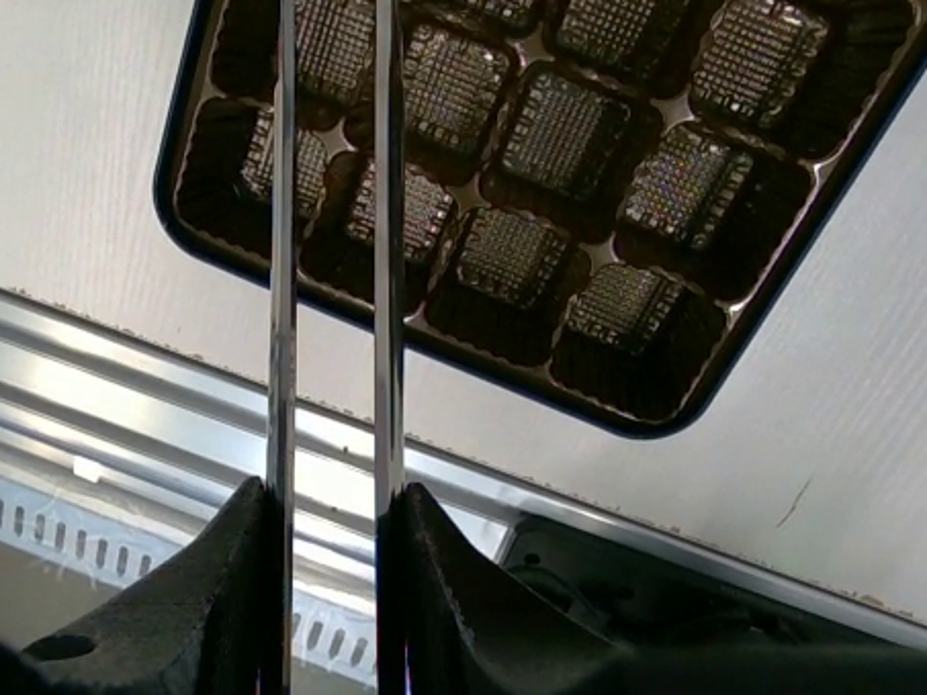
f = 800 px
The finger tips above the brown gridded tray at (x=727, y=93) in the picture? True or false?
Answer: False.
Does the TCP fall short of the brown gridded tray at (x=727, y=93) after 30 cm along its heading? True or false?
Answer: False.
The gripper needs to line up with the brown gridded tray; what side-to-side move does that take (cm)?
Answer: Right 11.9 cm.
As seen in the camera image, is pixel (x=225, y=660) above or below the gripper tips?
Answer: Below.
